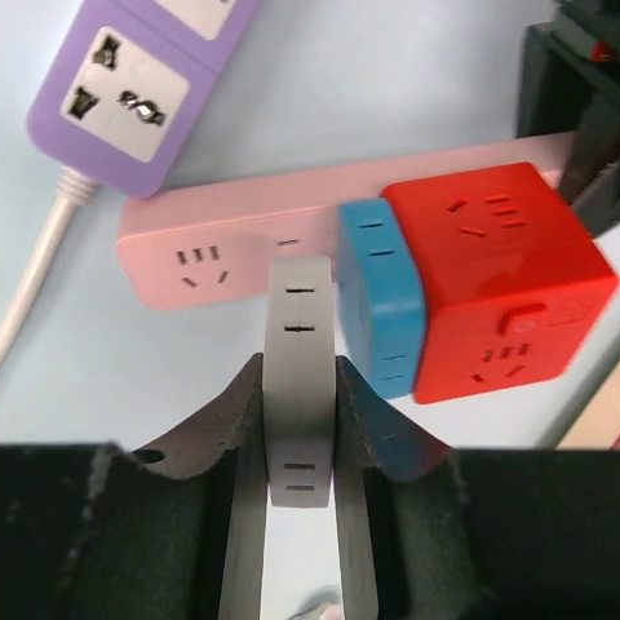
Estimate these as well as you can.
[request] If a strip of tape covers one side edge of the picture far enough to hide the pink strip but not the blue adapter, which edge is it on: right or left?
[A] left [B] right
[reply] A
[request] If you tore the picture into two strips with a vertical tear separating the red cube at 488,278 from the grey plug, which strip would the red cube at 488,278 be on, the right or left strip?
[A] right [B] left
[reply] A
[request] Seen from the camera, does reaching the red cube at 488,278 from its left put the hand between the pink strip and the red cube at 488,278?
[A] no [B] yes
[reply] B
